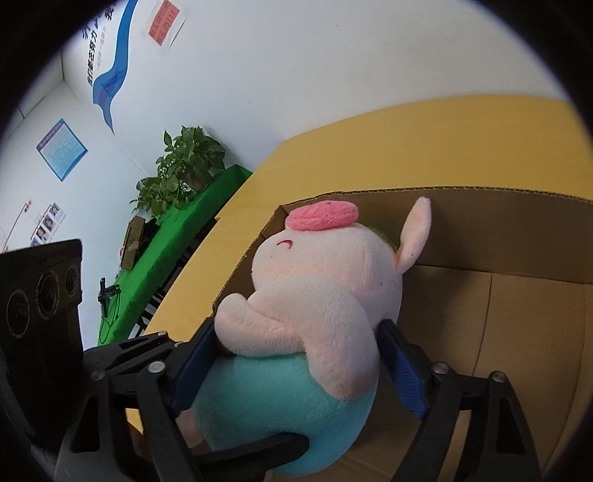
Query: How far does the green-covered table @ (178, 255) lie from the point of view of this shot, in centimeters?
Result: I'd estimate 86.4 centimeters.
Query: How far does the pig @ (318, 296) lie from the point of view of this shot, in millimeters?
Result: 91 millimeters from the camera.
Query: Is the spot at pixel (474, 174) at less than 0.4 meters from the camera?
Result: yes
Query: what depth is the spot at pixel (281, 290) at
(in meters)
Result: It's about 0.096 meters away.
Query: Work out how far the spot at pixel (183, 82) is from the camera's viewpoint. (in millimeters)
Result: About 653 millimeters from the camera.
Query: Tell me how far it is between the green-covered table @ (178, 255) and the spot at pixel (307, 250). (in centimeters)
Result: My estimate is 90.7 centimeters.
